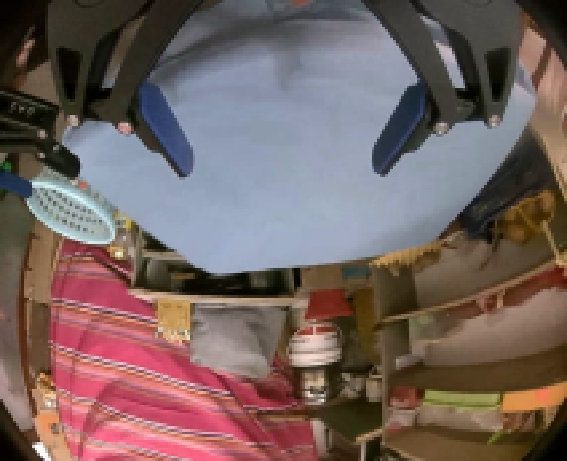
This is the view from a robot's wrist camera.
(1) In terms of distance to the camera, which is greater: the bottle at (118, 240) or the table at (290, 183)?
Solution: I'd go with the bottle.
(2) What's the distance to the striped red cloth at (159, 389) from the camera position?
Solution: 89.1 centimeters or so.
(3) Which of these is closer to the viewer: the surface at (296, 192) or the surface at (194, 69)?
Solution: The surface at (194, 69), by the look of it.
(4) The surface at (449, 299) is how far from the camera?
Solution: I'd say 73.3 centimeters.
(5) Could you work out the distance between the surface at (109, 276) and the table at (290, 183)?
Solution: I get 140.0 centimeters.
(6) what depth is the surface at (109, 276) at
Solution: 106.3 centimeters.
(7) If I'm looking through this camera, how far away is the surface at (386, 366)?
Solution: Close to 76.5 centimeters.
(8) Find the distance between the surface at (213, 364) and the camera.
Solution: The camera is 83.9 centimeters from the surface at (213, 364).
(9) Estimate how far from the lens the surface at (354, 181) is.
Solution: Depth: 31.2 centimeters.
